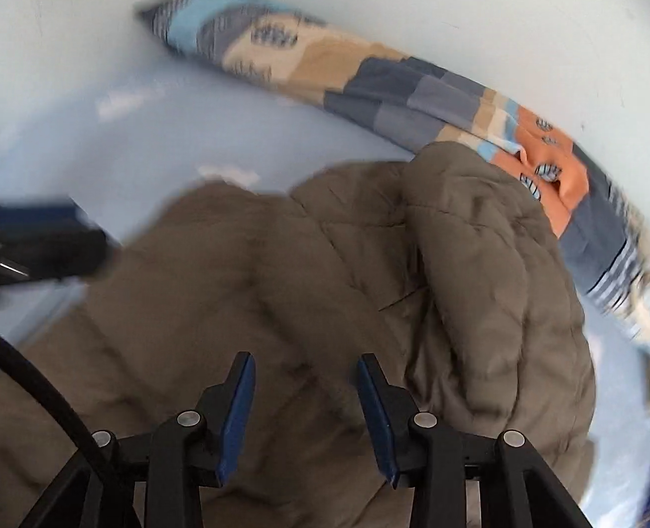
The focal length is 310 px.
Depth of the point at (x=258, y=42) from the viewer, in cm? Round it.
Approximately 50 centimetres.
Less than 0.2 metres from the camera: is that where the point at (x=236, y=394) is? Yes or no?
yes
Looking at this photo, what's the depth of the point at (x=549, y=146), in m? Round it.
Somewhere near 0.40 metres.
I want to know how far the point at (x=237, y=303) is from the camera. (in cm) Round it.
It's 17 centimetres away.
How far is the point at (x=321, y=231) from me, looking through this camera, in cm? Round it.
I'd say 18 centimetres.
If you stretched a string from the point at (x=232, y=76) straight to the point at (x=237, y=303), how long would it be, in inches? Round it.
Close to 25 inches.
